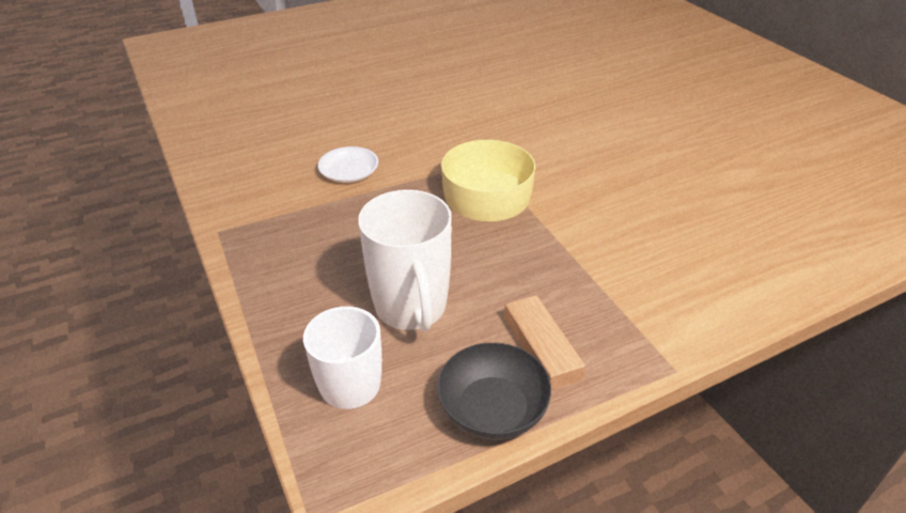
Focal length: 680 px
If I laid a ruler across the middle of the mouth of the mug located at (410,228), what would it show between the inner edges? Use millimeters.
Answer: 87
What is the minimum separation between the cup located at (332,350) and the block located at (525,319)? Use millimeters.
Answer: 143
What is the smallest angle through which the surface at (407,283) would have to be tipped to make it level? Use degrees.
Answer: 88
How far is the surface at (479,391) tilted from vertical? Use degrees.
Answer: 90
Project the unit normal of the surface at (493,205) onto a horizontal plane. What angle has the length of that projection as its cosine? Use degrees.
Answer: 3
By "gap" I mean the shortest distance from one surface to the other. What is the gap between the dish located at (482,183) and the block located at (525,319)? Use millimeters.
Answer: 157
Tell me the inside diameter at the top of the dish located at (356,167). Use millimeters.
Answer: 77
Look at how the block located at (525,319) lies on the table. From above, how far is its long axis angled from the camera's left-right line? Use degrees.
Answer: 69
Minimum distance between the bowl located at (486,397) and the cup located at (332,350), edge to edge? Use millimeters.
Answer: 56
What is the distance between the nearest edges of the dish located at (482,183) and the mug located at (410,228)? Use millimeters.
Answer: 119
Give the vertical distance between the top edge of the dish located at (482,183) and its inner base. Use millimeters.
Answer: 46
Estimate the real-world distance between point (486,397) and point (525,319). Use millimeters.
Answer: 96
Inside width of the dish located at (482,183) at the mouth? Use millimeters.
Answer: 117
